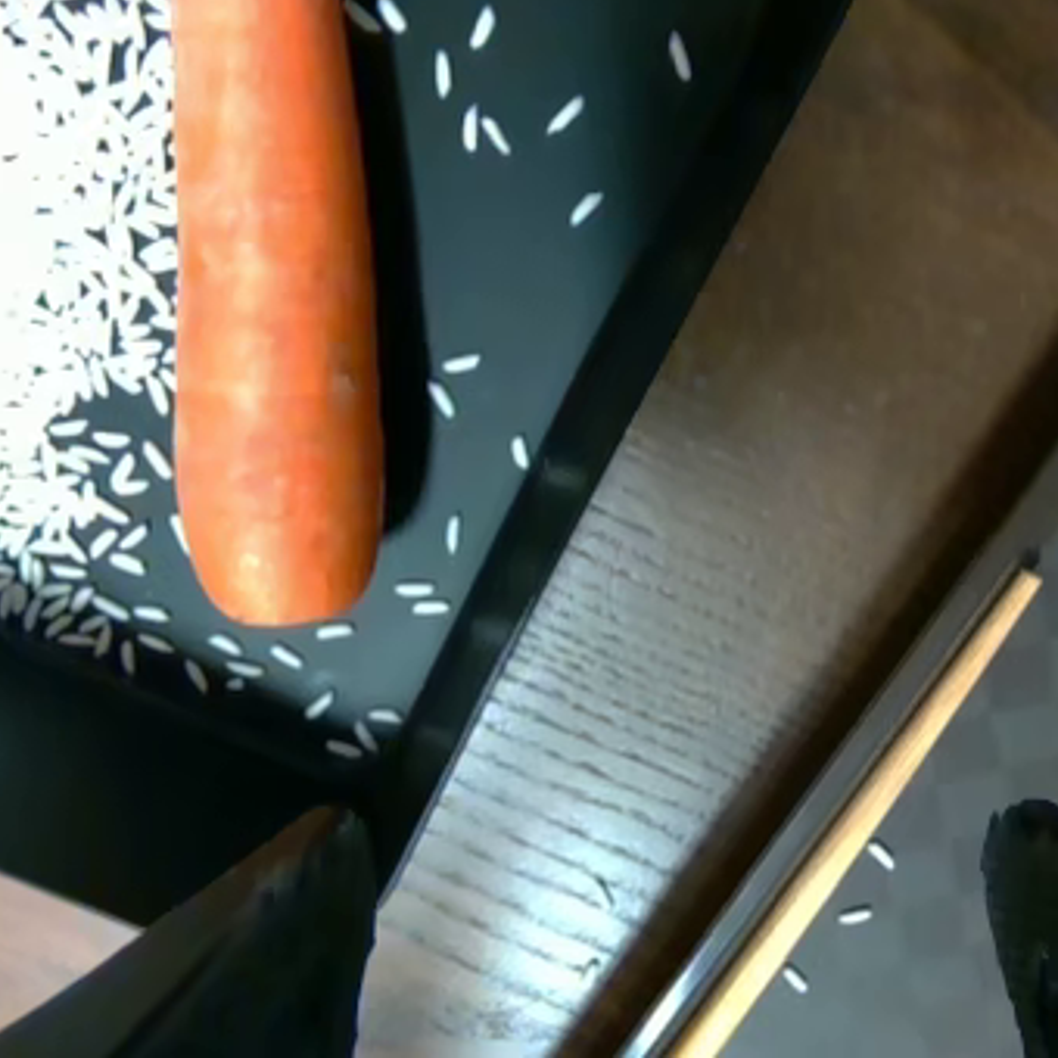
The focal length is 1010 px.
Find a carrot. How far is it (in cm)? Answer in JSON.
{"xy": [278, 309], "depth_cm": 14.2}
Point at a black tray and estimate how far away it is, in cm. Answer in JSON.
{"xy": [98, 779], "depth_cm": 16.7}
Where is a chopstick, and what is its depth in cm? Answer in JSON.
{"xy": [816, 875], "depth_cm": 19.4}
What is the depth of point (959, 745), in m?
0.189
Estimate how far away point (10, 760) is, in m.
0.163
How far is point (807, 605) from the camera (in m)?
0.185
